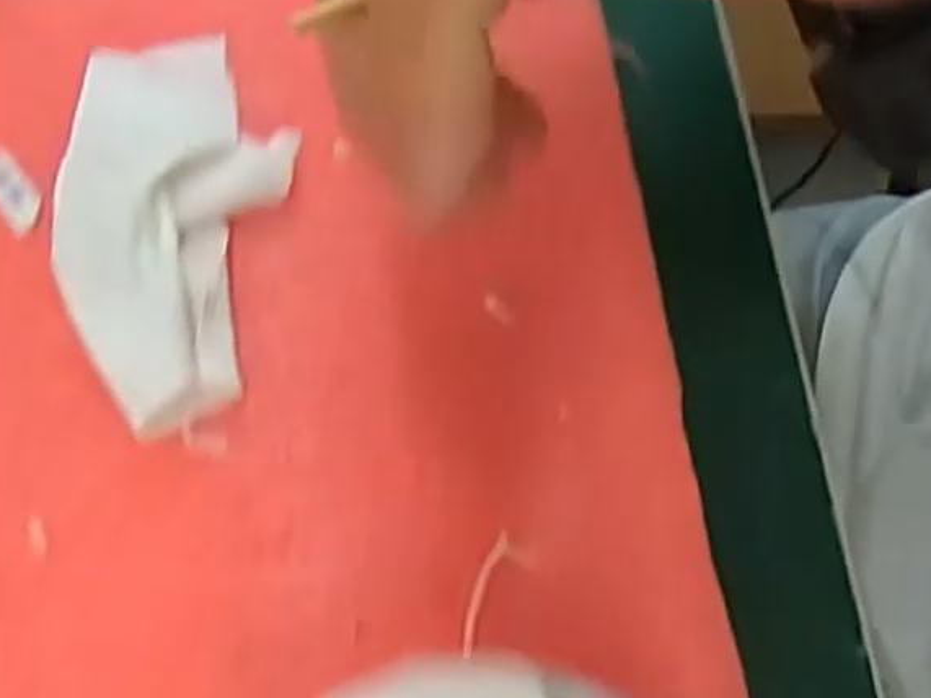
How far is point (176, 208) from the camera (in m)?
0.21
